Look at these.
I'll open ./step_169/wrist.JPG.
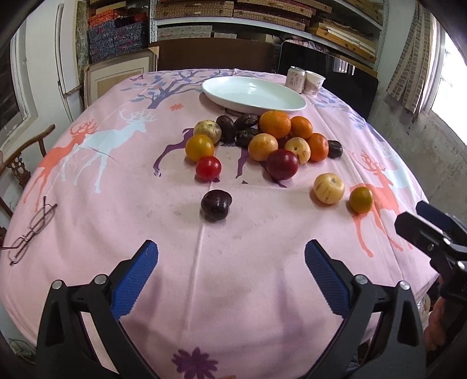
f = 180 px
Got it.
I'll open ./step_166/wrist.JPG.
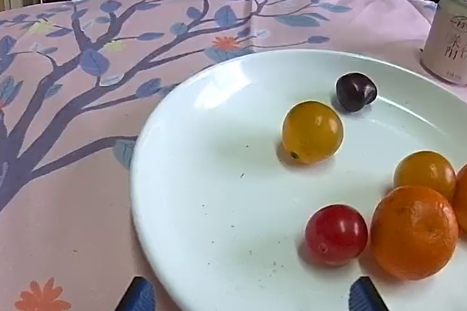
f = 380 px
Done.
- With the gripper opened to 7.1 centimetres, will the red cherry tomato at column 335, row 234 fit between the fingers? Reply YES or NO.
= YES
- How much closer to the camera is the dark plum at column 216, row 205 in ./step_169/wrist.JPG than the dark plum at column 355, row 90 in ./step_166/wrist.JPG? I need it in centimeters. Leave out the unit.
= 9.1
